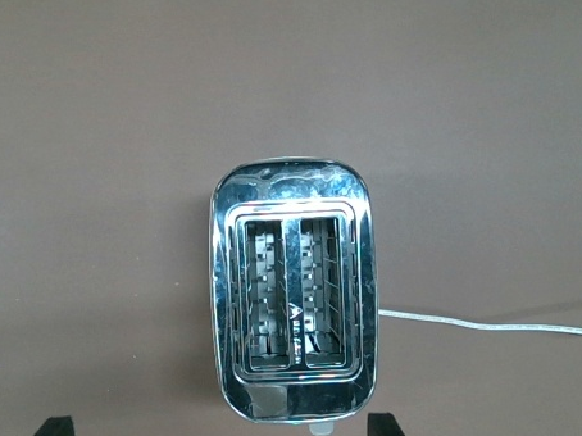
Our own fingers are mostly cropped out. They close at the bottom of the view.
the toaster distance along gripper axis: 29.5 cm
L/R of the toaster w.r.t. gripper: Right
